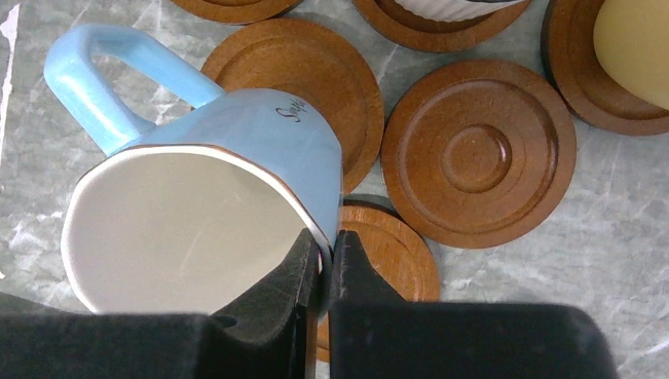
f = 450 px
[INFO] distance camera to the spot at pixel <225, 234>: 18 cm.
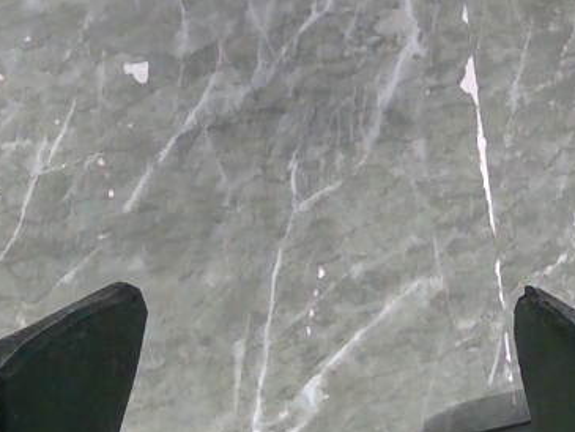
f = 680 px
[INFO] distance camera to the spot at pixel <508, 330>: 37 cm.
